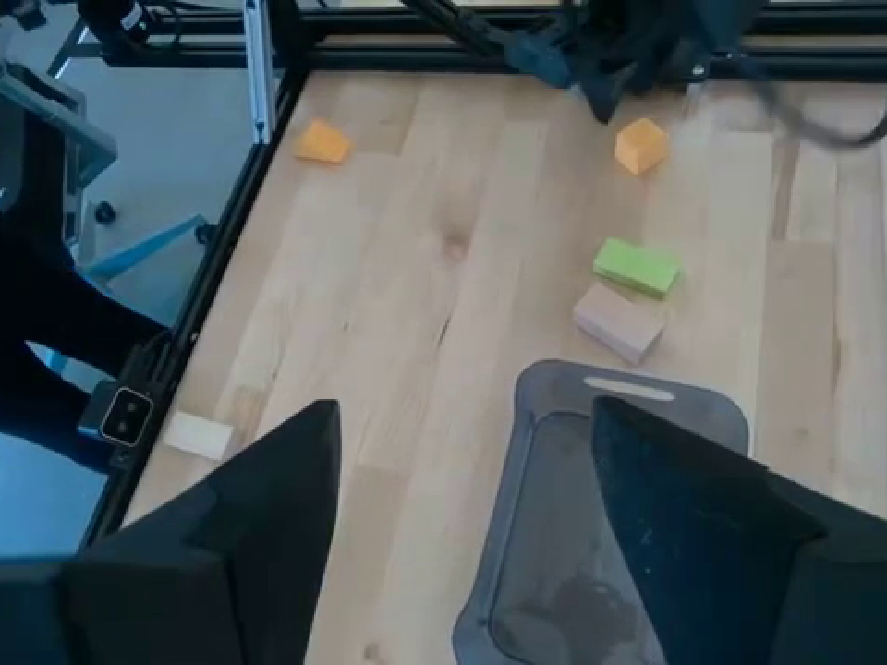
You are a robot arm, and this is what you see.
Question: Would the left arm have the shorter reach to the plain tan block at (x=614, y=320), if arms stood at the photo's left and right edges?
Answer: no

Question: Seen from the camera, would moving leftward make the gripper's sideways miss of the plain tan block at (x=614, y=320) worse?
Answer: yes

